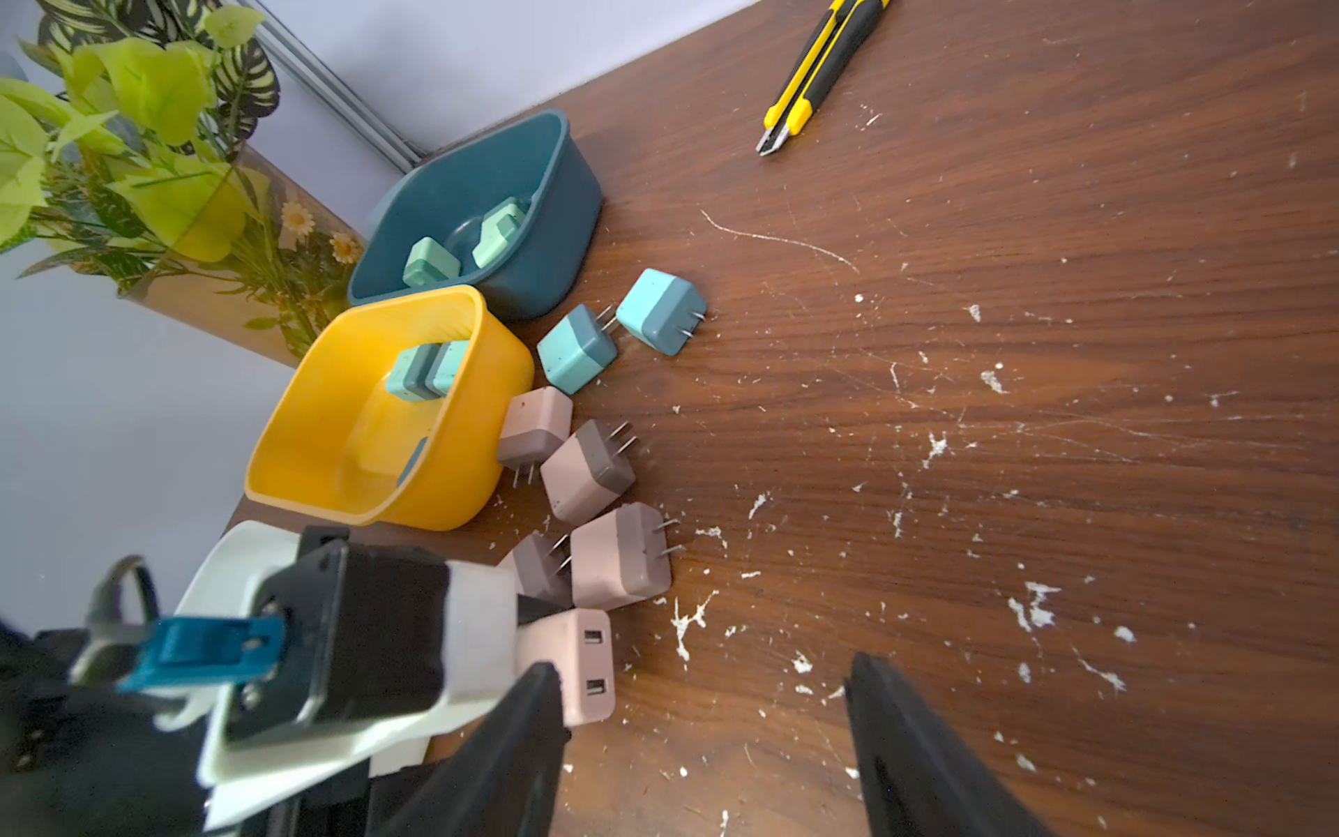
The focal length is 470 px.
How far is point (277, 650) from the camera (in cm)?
8.7
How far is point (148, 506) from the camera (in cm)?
50.3
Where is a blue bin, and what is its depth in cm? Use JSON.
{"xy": [527, 164], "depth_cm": 44.7}
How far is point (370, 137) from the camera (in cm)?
69.3
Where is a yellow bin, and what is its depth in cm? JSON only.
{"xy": [341, 437], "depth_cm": 45.0}
